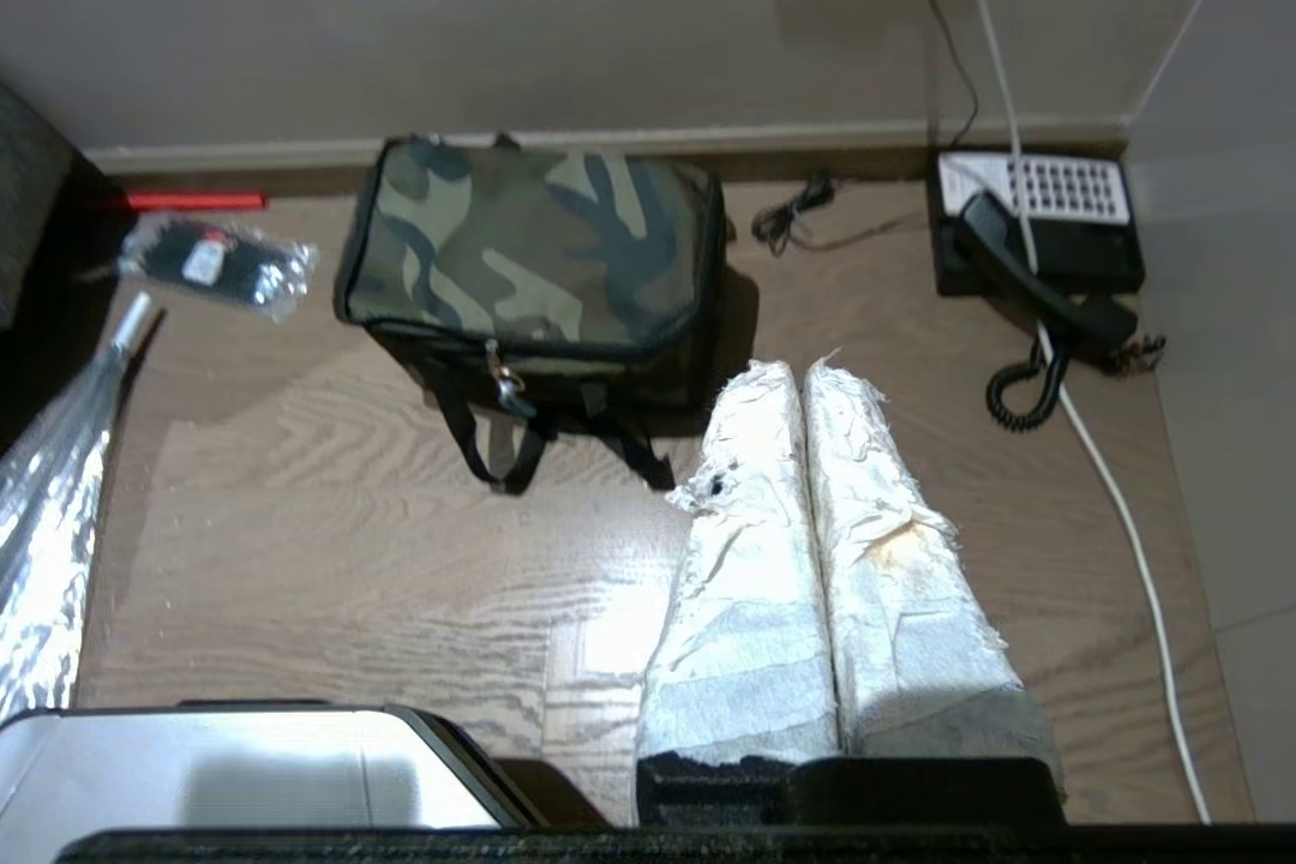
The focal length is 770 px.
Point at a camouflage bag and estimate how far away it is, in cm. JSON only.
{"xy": [535, 253], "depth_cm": 65.9}
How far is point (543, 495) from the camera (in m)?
0.76
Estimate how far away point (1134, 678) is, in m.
0.67
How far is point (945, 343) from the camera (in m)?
0.81
